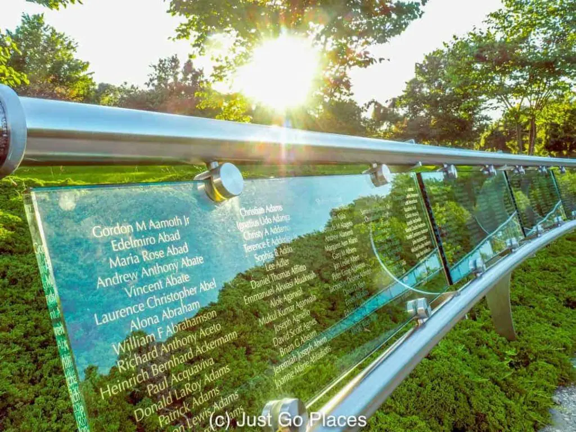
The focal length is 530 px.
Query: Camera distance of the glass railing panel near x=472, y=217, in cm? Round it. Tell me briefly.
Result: It's about 294 cm away.
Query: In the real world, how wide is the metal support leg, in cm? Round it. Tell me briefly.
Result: Just about 13 cm.
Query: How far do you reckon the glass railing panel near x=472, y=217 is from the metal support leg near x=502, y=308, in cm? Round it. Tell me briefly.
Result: ~87 cm
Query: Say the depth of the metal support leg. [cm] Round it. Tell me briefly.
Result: It's 344 cm away.
